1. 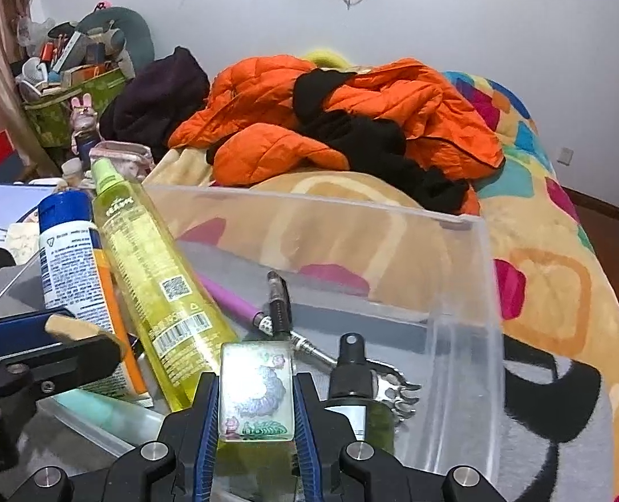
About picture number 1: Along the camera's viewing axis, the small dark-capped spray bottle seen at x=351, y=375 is 0.152 m out.
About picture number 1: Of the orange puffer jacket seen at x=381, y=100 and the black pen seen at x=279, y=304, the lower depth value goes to the black pen.
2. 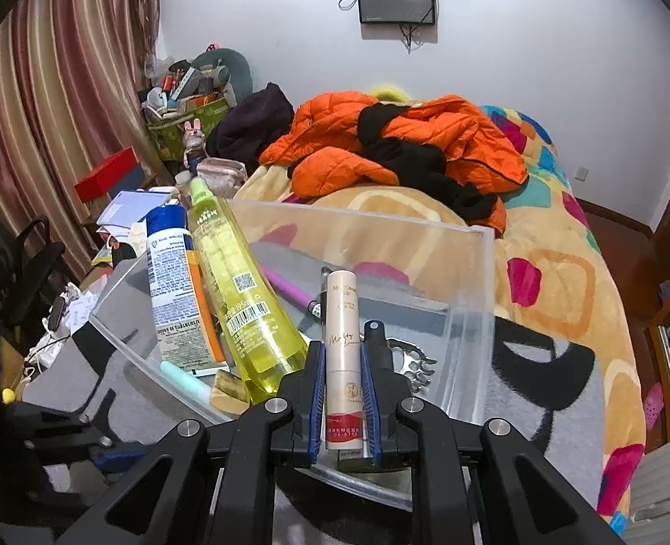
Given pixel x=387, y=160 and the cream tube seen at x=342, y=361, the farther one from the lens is pixel x=387, y=160.
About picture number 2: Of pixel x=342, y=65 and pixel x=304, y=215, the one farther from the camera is pixel x=342, y=65.
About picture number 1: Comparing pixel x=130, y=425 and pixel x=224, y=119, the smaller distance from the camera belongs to pixel x=130, y=425.
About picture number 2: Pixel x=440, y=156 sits 0.481 m from the camera.
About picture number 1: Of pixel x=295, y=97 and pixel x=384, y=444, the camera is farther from pixel x=295, y=97.
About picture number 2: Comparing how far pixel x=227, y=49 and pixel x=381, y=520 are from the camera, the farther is pixel x=227, y=49.
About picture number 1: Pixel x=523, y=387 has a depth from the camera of 0.166 m.
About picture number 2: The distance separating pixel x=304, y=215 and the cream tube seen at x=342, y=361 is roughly 0.132 m.
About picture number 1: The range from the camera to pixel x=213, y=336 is 0.151 m.
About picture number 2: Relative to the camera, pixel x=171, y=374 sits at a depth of 0.169 m.
